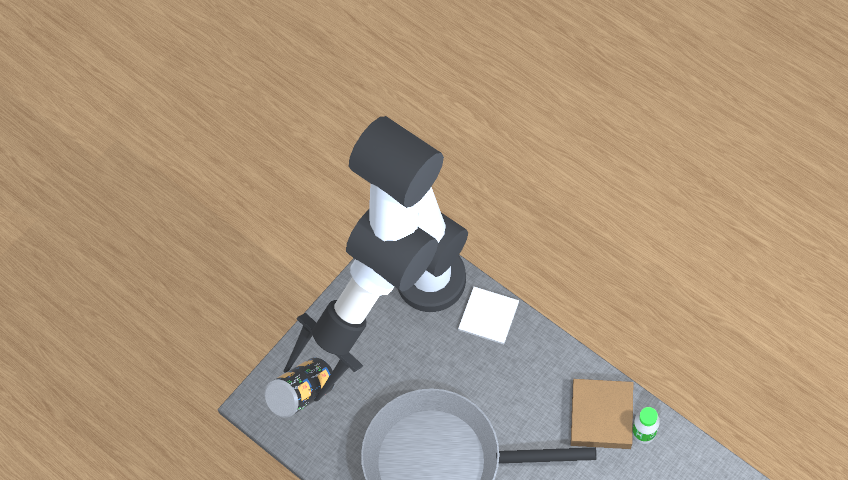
1. Give the depth of the bottle near column 646, row 425 relative to the camera. Measure in feet.
8.7 ft.
2. Determine the distance from the box near column 602, row 414 to the tile near column 488, row 315. Measure in feet.
0.9 ft.
3. Which is at a greater distance from the camera, the tile near column 488, row 315 or pixel column 119, row 213?
Pixel column 119, row 213.
4. Judge whether the can near column 297, row 387 lies more than 10 ft away from the camera.
Nope.
5. Which one is more in the foreground, pixel column 345, row 179 or the box near column 602, row 414?
The box near column 602, row 414.
6. what depth is pixel column 657, row 135 at
Measure in feet.
12.9 ft.
7. depth check: pixel column 391, row 459 beyond pixel column 360, row 192?
Nope.
